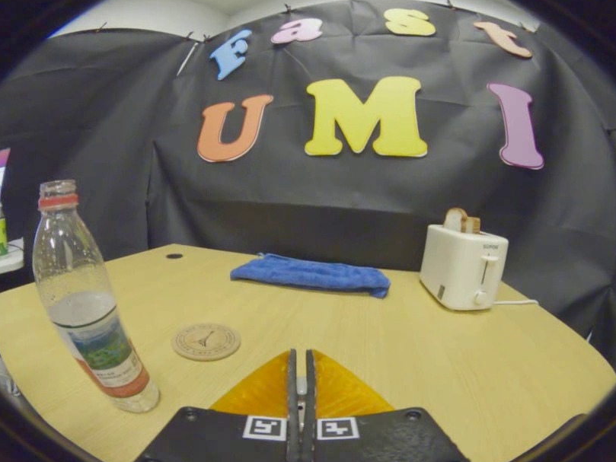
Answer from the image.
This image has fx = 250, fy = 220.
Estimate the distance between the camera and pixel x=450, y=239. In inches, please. Approx. 16.5 inches.
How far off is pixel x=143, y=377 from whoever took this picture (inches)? Approx. 5.1 inches.
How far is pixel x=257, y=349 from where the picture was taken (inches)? Approx. 10.5 inches.
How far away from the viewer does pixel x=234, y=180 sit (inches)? Approx. 31.8 inches.
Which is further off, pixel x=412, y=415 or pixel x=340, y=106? Pixel x=340, y=106.
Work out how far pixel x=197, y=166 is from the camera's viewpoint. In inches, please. Approx. 34.6 inches.
